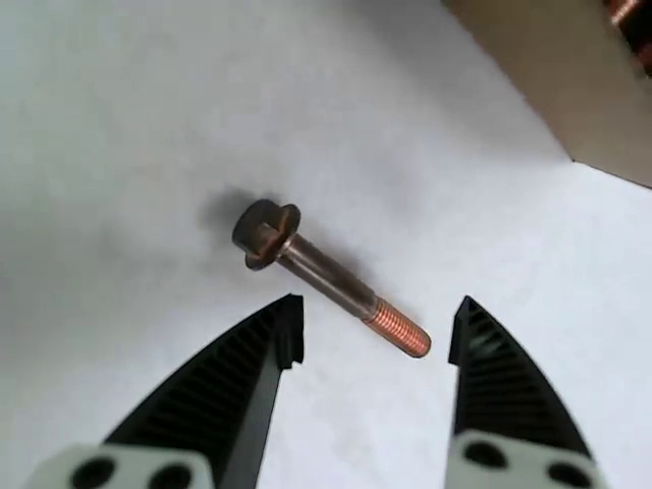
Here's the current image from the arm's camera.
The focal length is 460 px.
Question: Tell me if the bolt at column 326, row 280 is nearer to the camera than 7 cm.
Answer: No.

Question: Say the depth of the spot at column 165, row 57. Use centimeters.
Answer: I'd say 11.9 cm.

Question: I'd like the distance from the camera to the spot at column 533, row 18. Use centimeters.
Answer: Roughly 9.6 cm from the viewpoint.

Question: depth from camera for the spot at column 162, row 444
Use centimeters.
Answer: I'd say 8.1 cm.

